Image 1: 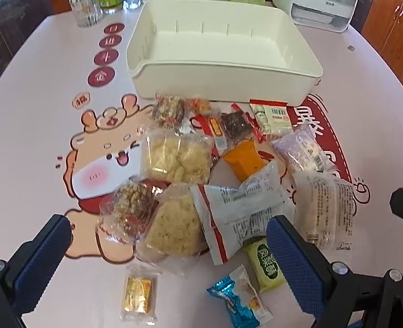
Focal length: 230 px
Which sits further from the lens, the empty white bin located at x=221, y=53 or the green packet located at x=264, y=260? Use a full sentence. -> Seen from the camera, of the green packet located at x=264, y=260 and the empty white bin located at x=221, y=53 the further one is the empty white bin.
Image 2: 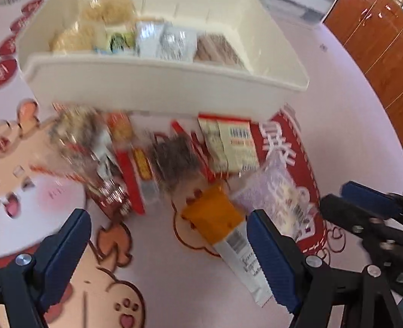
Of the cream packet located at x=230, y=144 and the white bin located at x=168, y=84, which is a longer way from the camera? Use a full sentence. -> Looking at the cream packet located at x=230, y=144 and the white bin located at x=168, y=84, the one further back is the cream packet.
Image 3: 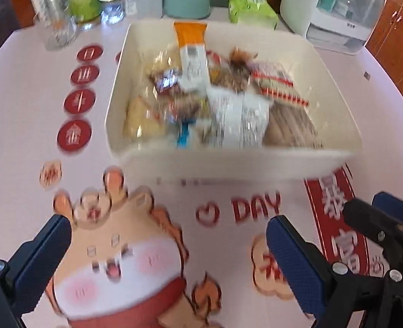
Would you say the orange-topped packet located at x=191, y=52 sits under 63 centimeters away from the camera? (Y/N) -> Y
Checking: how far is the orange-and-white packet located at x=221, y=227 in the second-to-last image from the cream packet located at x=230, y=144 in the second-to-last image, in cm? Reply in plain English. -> Straight-line distance, the orange-and-white packet located at x=221, y=227 in the second-to-last image to the cream packet located at x=230, y=144 in the second-to-last image: 9.3 centimeters.
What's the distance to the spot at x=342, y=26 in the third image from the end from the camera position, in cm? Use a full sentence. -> The spot at x=342, y=26 in the third image from the end sits 56.4 centimeters from the camera.
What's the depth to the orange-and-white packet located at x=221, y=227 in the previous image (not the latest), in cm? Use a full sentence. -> The distance from the camera to the orange-and-white packet located at x=221, y=227 in the previous image (not the latest) comes out to 20.9 centimeters.
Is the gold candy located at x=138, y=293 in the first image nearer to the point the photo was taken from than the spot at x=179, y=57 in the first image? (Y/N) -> Y
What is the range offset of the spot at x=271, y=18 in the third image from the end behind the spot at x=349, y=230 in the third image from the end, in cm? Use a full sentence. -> The spot at x=271, y=18 in the third image from the end is farther from the camera than the spot at x=349, y=230 in the third image from the end by 19.9 centimeters.
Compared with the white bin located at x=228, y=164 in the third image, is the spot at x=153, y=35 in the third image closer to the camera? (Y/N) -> N
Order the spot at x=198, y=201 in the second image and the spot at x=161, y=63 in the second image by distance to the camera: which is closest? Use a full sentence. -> Of the spot at x=198, y=201 in the second image and the spot at x=161, y=63 in the second image, the shallower in depth is the spot at x=161, y=63 in the second image.
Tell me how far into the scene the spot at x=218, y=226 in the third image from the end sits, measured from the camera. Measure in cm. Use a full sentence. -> The spot at x=218, y=226 in the third image from the end sits 24.7 centimeters from the camera.
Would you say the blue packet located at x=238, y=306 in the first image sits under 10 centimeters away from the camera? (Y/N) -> N
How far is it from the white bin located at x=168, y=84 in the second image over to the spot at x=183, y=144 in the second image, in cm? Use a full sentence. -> Between the white bin located at x=168, y=84 in the second image and the spot at x=183, y=144 in the second image, the distance is 6.0 centimeters.
